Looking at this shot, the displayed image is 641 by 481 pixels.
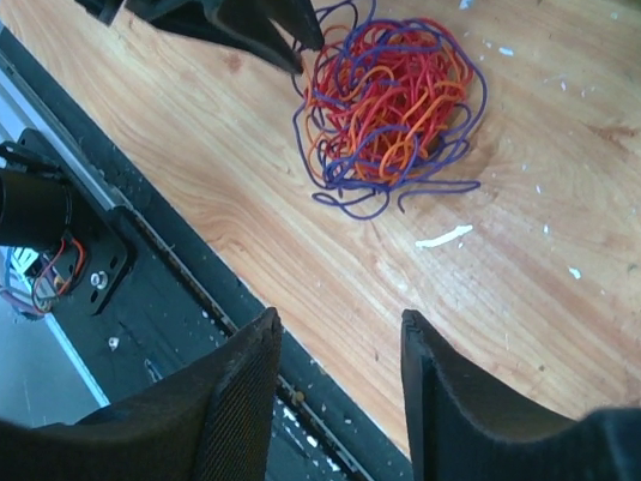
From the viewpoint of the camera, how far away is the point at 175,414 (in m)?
0.074

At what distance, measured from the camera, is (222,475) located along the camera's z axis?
0.083 metres

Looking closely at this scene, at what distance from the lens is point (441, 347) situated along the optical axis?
0.110 m

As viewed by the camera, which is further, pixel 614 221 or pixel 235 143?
pixel 235 143

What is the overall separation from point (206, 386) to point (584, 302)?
0.214 meters

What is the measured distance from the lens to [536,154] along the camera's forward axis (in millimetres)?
262

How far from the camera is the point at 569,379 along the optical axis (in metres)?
0.243

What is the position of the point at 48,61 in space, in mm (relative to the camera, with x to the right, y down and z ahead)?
(-259, -171, 519)

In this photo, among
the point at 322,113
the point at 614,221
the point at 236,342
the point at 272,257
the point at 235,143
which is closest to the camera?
the point at 236,342

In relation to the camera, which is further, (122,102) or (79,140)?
(79,140)

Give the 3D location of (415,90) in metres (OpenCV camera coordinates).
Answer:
(0.048, -0.075, 0.257)

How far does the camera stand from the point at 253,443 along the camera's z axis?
105mm

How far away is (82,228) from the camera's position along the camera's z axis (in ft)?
1.477

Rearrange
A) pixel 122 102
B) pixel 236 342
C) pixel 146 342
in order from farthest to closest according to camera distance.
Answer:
pixel 122 102
pixel 146 342
pixel 236 342

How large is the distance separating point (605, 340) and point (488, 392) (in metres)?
0.189

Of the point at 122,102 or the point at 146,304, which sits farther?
the point at 122,102

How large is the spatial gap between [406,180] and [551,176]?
0.254 feet

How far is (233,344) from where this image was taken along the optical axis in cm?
11.5

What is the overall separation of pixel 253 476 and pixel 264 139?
28.4 centimetres

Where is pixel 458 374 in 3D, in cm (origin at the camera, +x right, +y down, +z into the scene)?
(2.6, 2.5, 9.2)

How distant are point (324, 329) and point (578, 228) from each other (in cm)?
15.9

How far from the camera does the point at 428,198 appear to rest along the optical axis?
0.960 feet

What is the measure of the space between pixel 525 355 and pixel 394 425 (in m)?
0.086
